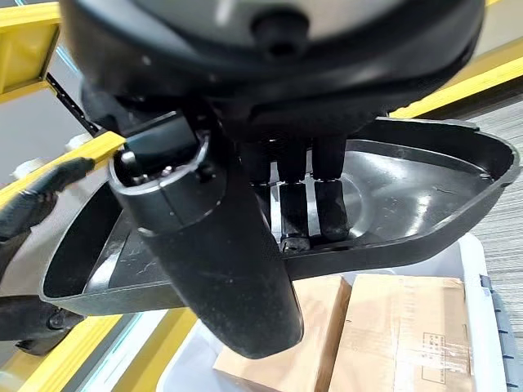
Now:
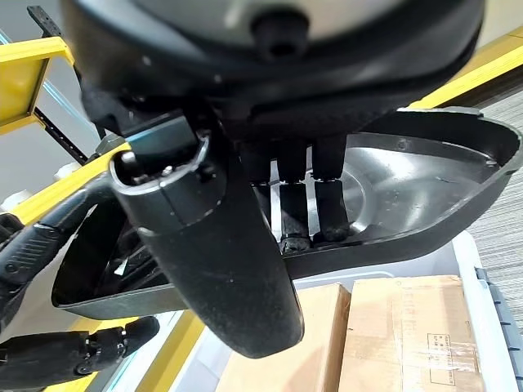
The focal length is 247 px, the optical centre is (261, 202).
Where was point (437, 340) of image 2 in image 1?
[433, 339]
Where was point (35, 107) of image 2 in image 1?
[47, 72]
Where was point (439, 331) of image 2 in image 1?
[435, 331]
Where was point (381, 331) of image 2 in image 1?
[378, 325]
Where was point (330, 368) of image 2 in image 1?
[326, 356]
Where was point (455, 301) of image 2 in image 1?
[455, 304]
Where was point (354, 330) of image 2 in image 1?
[352, 322]
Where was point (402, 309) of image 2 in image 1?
[401, 307]
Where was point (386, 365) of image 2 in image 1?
[380, 358]
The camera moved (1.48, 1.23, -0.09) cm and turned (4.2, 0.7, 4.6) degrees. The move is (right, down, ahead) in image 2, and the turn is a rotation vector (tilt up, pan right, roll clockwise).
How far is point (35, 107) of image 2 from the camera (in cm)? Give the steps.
In image 1: (47, 72)
Lens distortion: small
Without the rotation = (47, 72) rotated by (-4.2, -0.7, -4.6) degrees = (40, 110)
Parallax in x = 40 − 35 = 5 px, too small to triangulate
Estimated depth ≈ 83.9 cm
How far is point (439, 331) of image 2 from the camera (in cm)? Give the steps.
In image 1: (435, 331)
Lens distortion: small
Without the rotation = (435, 331) rotated by (-4.2, -0.7, -4.6) degrees = (448, 339)
Parallax in x = 448 − 439 = 9 px, too small to triangulate
Estimated depth ≈ 40.6 cm
